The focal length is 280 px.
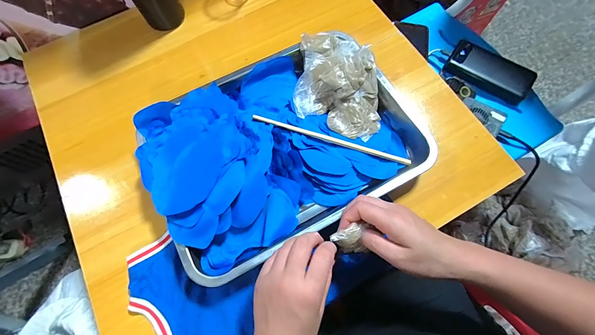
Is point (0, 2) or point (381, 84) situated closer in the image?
point (381, 84)

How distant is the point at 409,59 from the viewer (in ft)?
1.605

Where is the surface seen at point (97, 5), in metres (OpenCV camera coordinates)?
(-0.392, -0.317, 0.544)

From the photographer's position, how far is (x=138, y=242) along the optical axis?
15.20 inches

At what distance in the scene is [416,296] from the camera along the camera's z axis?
0.411 m

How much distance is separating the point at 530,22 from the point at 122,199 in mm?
2259

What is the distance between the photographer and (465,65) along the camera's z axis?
58.4cm

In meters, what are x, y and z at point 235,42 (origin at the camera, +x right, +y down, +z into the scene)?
(-0.120, -0.241, 0.533)

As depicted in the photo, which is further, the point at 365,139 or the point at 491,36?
the point at 491,36

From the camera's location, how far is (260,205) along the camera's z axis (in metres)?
0.352

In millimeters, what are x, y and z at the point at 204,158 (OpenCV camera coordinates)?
(-117, -12, 352)

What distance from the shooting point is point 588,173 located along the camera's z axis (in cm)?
58.5

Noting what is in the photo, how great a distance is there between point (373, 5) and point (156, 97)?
0.446 metres

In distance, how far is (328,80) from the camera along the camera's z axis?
15.70 inches

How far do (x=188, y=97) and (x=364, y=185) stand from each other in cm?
29.2

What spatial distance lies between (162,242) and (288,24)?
46.1 cm

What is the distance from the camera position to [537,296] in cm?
26.4

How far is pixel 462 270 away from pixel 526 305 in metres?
0.074

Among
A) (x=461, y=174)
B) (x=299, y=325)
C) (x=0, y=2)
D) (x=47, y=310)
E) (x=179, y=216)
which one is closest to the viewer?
(x=299, y=325)

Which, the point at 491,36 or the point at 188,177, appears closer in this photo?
the point at 188,177

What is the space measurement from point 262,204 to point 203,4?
45.7 centimetres

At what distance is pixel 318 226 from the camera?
0.336 meters

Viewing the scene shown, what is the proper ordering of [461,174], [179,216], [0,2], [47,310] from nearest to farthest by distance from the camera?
[179,216] → [461,174] → [0,2] → [47,310]
